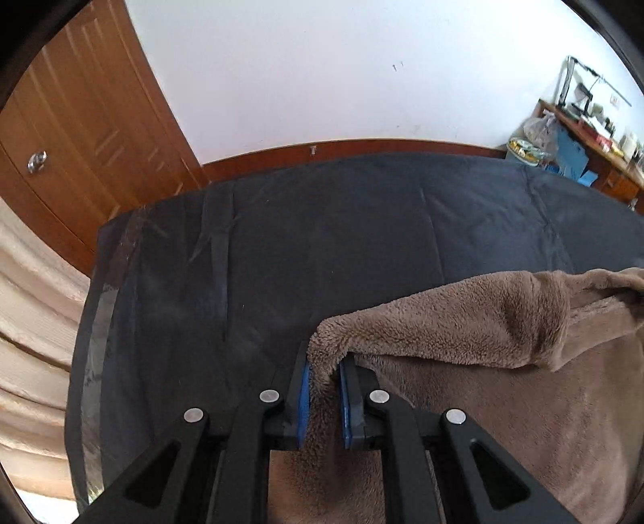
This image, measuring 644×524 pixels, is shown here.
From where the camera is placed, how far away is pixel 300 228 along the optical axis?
19.7cm

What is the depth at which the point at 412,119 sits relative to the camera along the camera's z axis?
42.17 inches

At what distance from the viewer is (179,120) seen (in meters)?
1.01

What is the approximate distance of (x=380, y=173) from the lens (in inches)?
8.58

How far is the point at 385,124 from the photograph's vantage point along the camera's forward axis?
3.685 feet

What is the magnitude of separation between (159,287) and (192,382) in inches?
3.80

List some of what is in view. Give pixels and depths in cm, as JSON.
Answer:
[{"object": "fleece", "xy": [462, 334], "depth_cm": 10.7}]

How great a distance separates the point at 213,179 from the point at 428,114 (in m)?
1.38

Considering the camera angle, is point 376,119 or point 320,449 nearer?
point 320,449

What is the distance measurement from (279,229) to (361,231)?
0.218 ft

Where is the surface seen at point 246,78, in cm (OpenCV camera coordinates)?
(-36.9, -96.1, 86.5)

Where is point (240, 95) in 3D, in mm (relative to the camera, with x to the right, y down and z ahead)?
(-418, -919, 949)

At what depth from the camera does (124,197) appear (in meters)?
0.74

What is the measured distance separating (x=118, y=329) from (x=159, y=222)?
0.13 meters

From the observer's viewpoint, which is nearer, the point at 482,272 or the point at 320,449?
the point at 320,449

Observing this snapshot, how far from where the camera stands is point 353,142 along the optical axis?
1232 mm

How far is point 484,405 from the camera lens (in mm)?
98

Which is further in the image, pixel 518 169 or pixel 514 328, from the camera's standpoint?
pixel 518 169
